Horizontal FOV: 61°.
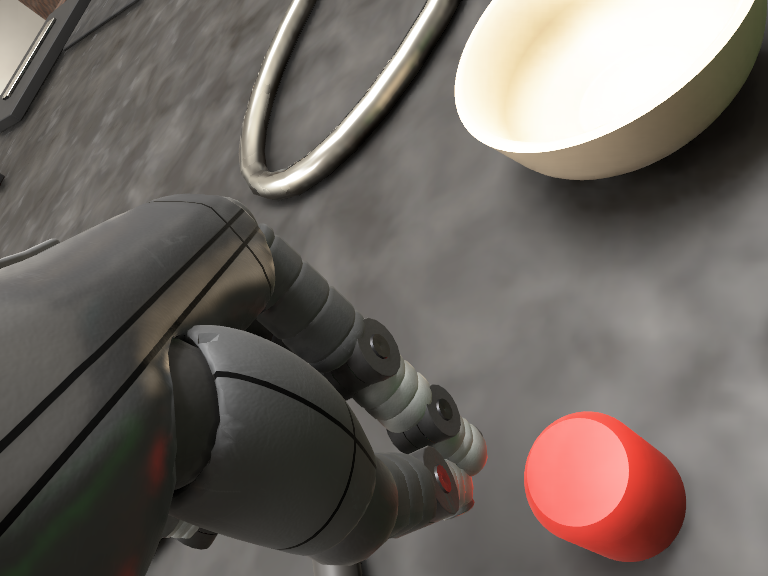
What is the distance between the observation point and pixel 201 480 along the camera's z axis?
7.6 cm

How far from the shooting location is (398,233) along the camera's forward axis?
0.290 m

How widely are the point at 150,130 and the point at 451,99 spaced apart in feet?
1.192

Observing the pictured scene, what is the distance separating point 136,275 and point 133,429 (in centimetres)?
2.3

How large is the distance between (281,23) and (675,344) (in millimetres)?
363

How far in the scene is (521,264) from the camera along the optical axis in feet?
0.775

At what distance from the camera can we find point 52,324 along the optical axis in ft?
0.209

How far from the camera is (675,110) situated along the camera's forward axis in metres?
0.176

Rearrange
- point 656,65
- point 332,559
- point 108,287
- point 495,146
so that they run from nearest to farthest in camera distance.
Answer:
point 108,287 < point 332,559 < point 495,146 < point 656,65

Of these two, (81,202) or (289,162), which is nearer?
(289,162)

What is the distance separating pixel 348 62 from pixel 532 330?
240mm

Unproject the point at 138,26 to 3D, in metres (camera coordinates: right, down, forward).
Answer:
(-0.295, -0.314, 0.783)

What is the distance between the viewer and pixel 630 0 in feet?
0.777

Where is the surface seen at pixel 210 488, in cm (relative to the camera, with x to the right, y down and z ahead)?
(-2.0, 2.4, 7.7)

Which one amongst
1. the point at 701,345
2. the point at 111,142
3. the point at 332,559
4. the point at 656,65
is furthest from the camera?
the point at 111,142

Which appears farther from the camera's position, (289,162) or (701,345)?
(289,162)

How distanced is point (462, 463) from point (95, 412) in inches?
3.83

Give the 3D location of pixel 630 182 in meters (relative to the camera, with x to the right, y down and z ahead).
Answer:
(0.084, -0.036, 0.222)

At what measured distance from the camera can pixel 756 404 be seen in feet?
0.545

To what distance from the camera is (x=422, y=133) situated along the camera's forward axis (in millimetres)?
312

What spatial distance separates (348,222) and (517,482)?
0.529ft

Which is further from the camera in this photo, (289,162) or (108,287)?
(289,162)

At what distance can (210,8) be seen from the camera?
0.625 metres
